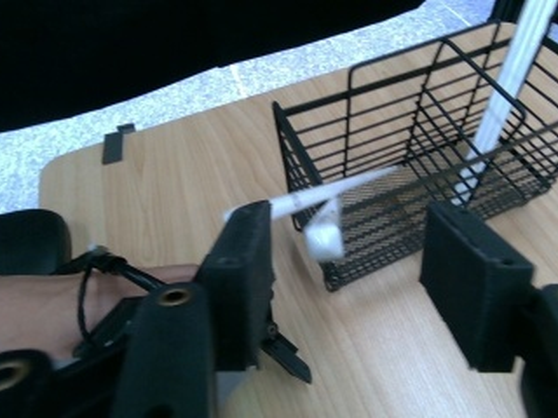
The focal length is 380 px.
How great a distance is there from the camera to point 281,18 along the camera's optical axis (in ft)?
4.01

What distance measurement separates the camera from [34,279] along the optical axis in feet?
0.80

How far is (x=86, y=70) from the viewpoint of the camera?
1.14m

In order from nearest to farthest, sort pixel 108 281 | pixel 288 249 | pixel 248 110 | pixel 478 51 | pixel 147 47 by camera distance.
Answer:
pixel 108 281 < pixel 478 51 < pixel 288 249 < pixel 248 110 < pixel 147 47

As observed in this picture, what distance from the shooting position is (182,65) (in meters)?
1.25

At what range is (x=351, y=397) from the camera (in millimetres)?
253

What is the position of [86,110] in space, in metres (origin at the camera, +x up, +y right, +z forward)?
(0.313, -0.607, 1.258)

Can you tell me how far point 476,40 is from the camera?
0.46 m

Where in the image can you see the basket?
(435, 141)

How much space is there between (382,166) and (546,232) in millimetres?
152

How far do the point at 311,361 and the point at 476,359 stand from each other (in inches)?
8.33

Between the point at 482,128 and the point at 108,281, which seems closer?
the point at 108,281

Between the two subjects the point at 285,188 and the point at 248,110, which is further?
the point at 248,110

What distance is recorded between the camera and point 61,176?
1.361 ft

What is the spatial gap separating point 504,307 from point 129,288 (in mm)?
199

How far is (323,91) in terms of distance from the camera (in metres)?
0.44

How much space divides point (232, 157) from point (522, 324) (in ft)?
1.15

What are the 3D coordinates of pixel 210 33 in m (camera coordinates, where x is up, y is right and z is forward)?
(0.538, -0.208, 1.183)
